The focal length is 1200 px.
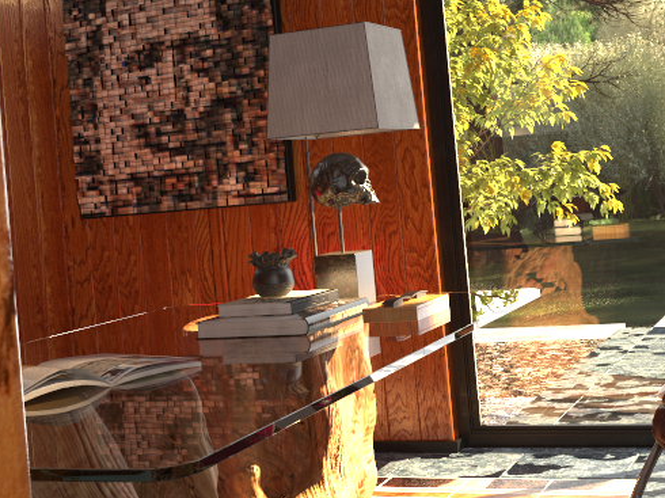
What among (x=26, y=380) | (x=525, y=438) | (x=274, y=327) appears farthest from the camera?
(x=525, y=438)

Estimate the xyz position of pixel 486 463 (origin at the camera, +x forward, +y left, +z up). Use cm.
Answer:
(402, -51, -70)

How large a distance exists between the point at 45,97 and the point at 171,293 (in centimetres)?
95

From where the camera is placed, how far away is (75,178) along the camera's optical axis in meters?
4.76

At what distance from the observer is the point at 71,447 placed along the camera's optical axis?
5.56 ft

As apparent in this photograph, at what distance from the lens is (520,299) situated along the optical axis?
3.01 m

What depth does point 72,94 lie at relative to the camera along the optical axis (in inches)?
183

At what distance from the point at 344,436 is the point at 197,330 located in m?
0.44

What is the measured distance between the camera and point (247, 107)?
4.36 m

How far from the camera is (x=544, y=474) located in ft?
12.5

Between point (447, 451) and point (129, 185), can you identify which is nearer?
point (447, 451)

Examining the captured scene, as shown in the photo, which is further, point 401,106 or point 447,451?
point 447,451

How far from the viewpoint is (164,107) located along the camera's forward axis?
177 inches

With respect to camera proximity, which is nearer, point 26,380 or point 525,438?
point 26,380

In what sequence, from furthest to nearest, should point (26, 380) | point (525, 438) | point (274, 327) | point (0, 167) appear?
point (525, 438), point (274, 327), point (26, 380), point (0, 167)

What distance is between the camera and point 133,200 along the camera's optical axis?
15.0 feet

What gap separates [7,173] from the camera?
4.88 metres

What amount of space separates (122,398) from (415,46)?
2.38 meters

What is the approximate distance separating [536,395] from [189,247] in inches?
55.2

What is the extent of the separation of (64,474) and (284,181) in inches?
111

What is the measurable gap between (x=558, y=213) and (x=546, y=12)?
27.0 inches

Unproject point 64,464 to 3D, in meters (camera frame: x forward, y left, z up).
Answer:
(1.58, 0.34, -0.28)

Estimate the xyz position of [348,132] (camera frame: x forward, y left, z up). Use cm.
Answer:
(338, -4, 33)
